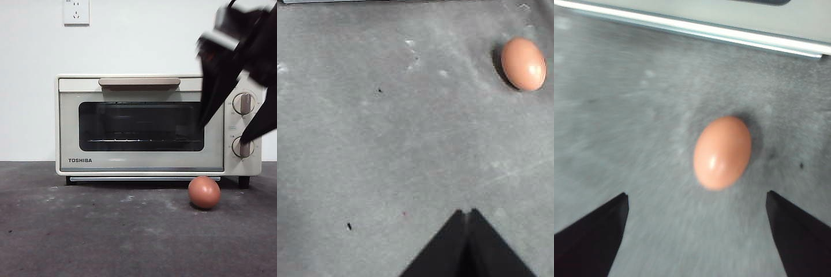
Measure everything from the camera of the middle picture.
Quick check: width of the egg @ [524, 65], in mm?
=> Around 44 millimetres, I'd say.
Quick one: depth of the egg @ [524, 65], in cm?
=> About 45.5 centimetres.
